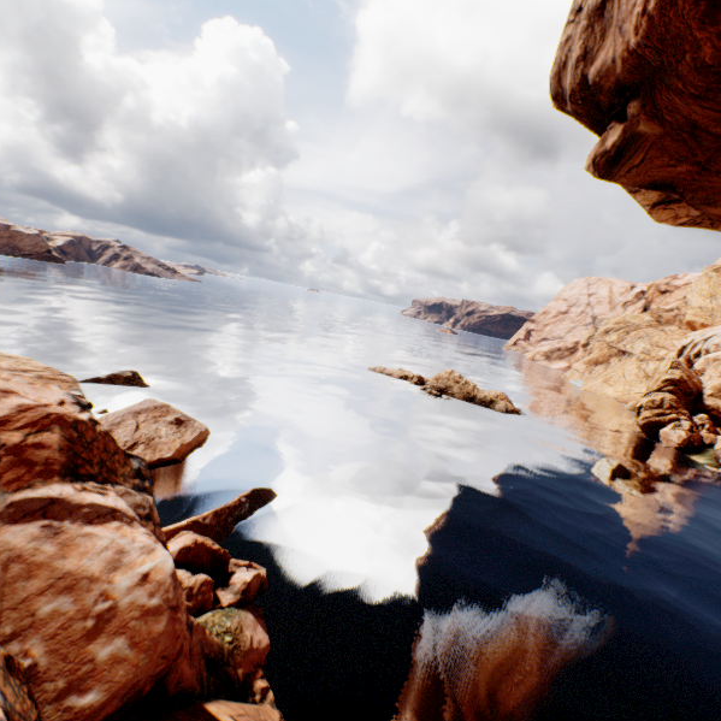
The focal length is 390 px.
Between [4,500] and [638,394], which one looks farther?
[638,394]

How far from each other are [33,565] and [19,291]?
65.4 m

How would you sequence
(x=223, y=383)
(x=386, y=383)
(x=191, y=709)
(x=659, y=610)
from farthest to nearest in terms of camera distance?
(x=386, y=383) > (x=223, y=383) > (x=659, y=610) > (x=191, y=709)

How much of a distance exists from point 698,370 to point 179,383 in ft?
186

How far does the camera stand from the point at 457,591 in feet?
42.0

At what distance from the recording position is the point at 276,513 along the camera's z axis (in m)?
15.0

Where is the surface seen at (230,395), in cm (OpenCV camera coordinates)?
(-927, 246, 2736)

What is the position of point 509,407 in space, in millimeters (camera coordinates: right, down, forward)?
(14856, 4639, 38683)

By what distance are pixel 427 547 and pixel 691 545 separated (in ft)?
47.0

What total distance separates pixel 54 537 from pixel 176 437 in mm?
12386

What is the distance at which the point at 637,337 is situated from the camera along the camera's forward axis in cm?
7029

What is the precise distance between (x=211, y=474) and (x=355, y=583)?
26.3ft

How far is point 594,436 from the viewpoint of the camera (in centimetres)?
3639

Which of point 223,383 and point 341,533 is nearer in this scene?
point 341,533

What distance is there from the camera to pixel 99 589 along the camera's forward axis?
14.4 ft

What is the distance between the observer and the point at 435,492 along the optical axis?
1918 centimetres

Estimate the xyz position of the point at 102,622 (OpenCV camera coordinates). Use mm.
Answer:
(-2831, 2878, 4243)

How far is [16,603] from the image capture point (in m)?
4.03

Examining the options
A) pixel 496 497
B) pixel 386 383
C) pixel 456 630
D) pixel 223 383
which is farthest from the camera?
pixel 386 383

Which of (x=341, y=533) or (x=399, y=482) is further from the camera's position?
(x=399, y=482)

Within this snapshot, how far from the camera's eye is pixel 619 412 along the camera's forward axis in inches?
2031

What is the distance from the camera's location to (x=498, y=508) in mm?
18919

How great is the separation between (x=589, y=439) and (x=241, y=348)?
36.4m
